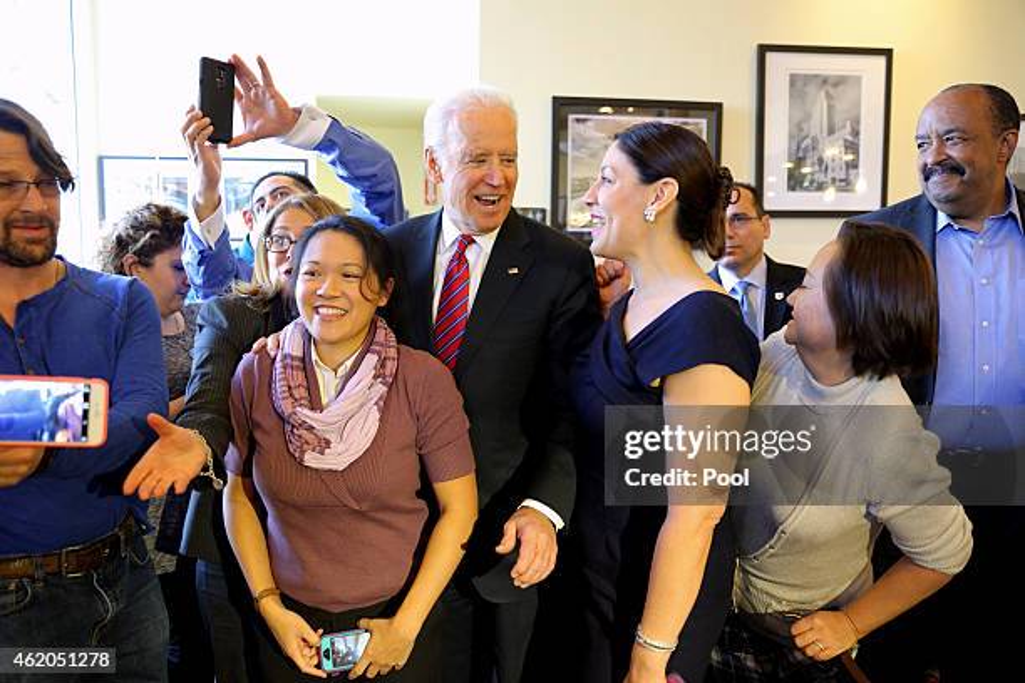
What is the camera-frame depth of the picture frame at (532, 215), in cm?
421.7
